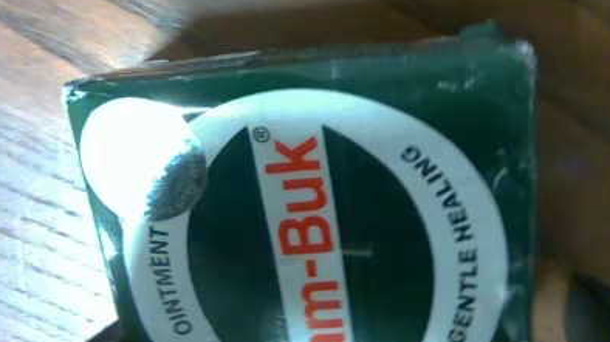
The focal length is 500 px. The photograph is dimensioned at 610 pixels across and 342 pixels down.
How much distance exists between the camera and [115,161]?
0.225 ft

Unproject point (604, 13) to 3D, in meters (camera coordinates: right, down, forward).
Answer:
(0.049, -0.026, 0.077)

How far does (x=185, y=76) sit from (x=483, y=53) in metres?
0.04

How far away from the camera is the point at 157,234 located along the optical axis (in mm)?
71

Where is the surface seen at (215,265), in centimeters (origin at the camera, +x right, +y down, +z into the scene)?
(-1.2, 1.3, 7.1)

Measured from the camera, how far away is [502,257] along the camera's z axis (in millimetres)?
65

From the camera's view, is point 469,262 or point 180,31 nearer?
point 469,262

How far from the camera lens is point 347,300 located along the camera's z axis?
0.229 ft

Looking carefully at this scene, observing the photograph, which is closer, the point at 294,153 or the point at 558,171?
the point at 294,153

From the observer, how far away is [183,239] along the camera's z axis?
2.77 inches

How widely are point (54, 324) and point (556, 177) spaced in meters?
0.11

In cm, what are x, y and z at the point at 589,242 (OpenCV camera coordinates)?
(5.3, 1.3, 9.0)

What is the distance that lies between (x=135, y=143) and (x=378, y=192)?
0.106 ft

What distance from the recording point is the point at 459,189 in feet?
0.21

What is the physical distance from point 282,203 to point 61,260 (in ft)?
0.21

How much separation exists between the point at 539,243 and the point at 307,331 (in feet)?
0.16

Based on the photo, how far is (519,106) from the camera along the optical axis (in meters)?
0.06

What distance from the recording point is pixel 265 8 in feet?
0.28

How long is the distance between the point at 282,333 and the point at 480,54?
46 millimetres

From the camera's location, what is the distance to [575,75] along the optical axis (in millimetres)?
81
